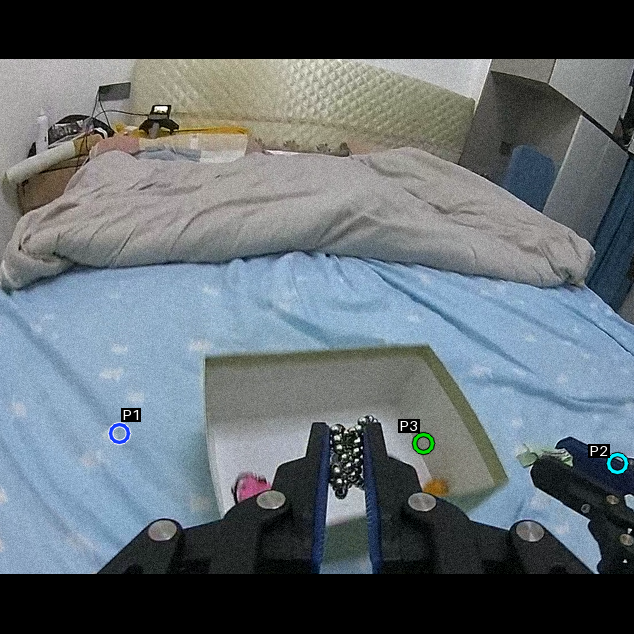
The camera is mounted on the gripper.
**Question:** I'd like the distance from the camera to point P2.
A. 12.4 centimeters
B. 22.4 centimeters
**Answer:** A.

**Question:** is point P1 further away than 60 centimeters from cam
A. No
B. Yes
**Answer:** A.

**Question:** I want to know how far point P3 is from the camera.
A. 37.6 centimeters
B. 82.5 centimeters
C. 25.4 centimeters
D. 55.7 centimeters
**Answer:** A.

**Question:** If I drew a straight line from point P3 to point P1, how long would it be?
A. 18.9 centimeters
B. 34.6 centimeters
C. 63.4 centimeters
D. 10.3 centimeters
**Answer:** B.

